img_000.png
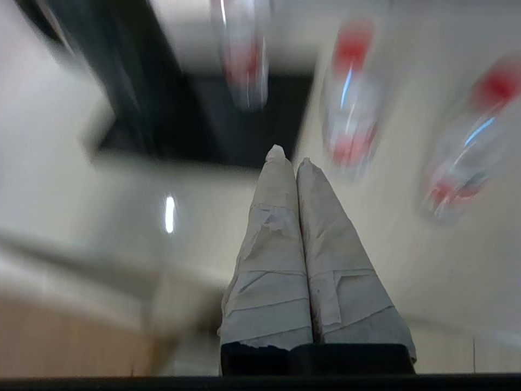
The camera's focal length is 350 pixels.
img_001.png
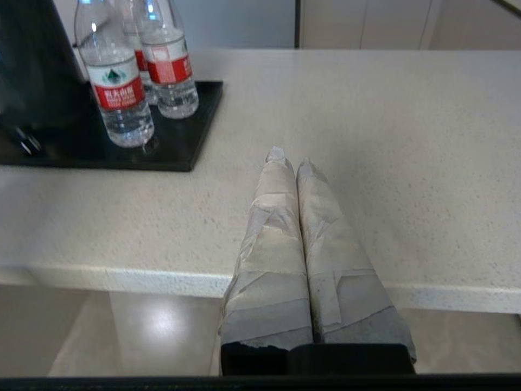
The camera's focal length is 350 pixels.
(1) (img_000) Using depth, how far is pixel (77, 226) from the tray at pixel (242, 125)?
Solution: About 28.6 centimetres
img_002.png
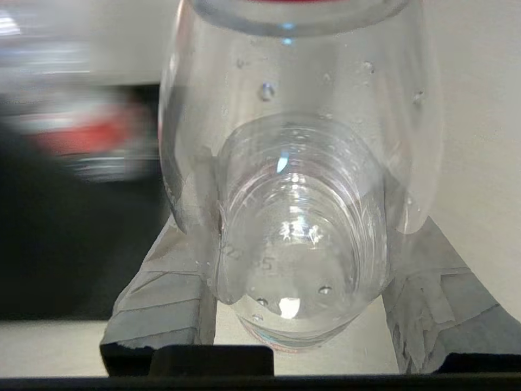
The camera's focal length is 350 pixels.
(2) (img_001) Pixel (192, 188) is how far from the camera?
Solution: About 40.8 centimetres
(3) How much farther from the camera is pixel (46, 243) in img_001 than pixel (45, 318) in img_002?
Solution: 7.7 centimetres
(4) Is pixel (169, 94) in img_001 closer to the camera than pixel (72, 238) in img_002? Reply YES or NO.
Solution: NO
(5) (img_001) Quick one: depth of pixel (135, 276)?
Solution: About 33.6 centimetres
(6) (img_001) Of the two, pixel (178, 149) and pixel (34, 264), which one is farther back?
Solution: Pixel (178, 149)
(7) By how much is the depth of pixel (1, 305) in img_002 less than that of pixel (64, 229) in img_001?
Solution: 8.5 centimetres
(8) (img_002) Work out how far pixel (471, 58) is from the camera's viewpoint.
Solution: About 35.8 centimetres
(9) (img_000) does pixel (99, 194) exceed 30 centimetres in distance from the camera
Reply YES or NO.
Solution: YES
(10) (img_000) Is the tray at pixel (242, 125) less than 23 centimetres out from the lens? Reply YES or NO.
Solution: NO
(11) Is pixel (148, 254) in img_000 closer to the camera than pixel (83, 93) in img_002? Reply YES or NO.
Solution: NO
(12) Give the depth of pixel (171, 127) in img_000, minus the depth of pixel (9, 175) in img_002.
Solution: 25.1 centimetres
